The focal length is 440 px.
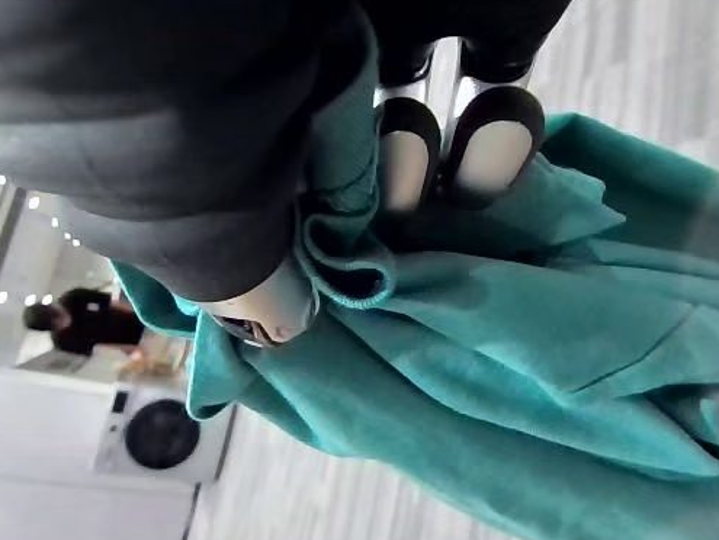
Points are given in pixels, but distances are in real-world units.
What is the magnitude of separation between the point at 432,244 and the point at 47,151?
3.51 inches

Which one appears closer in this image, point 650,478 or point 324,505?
point 650,478

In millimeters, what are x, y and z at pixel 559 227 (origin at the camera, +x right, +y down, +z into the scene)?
(56, -12, 129)

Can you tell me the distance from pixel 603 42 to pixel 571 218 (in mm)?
923

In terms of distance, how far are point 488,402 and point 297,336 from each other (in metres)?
0.056

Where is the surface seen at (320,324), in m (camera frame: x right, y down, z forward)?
(-0.010, 0.014, 0.113)

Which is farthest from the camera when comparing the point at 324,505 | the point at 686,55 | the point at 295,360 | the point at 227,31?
the point at 324,505

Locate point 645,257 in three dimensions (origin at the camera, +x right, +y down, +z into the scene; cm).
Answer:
(8.2, -0.4, 13.5)

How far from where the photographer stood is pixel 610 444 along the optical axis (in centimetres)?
12.4

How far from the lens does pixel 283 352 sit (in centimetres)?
11.0

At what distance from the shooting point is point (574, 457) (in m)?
0.130

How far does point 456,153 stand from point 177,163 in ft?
0.239

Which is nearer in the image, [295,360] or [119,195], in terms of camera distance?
[119,195]

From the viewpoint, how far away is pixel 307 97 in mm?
63

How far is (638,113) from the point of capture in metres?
0.754

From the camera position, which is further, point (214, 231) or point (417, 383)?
point (417, 383)

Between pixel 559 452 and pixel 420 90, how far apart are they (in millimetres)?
105

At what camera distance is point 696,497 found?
13.6 centimetres

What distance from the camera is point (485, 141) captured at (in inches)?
4.07

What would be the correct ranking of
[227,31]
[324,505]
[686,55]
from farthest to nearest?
[324,505], [686,55], [227,31]

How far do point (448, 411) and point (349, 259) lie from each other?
60 millimetres

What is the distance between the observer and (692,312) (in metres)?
0.129

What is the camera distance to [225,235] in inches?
2.58
